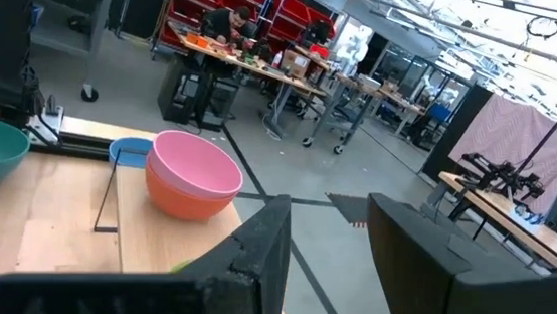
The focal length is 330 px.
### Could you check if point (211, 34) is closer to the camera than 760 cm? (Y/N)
Y

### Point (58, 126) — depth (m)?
0.788 m

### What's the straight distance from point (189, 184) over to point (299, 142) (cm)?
360.2 cm

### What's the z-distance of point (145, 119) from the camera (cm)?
286.2 cm

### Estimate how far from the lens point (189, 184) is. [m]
0.451 m

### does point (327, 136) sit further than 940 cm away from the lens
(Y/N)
N

